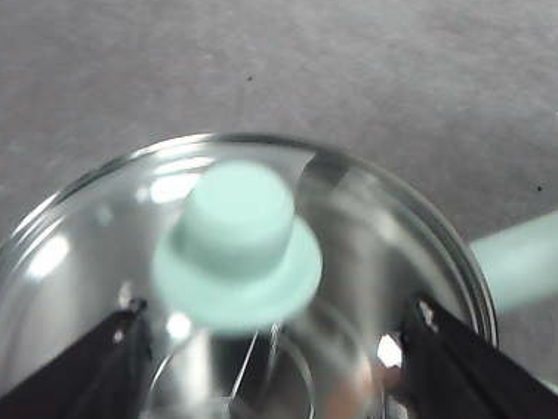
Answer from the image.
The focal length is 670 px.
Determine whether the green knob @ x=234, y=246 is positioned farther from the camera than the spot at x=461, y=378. yes
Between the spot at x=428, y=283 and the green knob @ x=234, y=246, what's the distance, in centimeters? Roughly 9.5 centimeters.
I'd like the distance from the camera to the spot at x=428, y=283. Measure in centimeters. Close to 24.7 centimeters.
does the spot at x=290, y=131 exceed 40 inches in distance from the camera no
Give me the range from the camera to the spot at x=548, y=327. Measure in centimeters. Somewhere near 39.1 centimeters.
